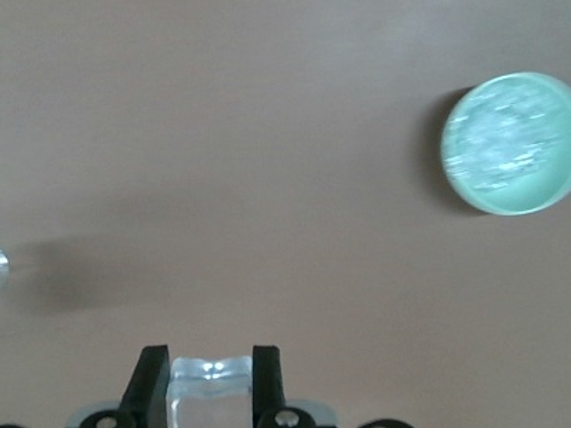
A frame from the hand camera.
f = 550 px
[request] Is distance camera to the spot at (239,278) smaller than 100 cm? Answer yes or no.
[reply] yes
[request] How far away from the viewer does the spot at (531,79) sit in centimetres?
[reply] 53.8
[request] Let me know the depth of the spot at (43,50). I need it in centimetres.
[reply] 54.0
[request] How far is the spot at (297,253) from where the picture was taken in centimetres?
[reply] 59.8
